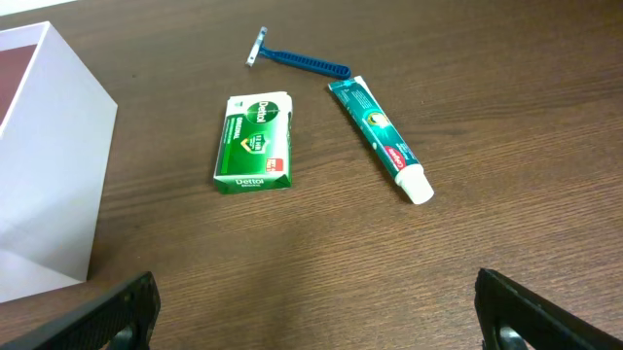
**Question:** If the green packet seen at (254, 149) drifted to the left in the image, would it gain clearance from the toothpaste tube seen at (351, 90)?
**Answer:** yes

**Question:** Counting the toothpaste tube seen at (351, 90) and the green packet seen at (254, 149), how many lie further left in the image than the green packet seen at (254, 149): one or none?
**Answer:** none

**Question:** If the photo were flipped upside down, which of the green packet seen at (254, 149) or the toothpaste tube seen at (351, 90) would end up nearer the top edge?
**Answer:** the green packet

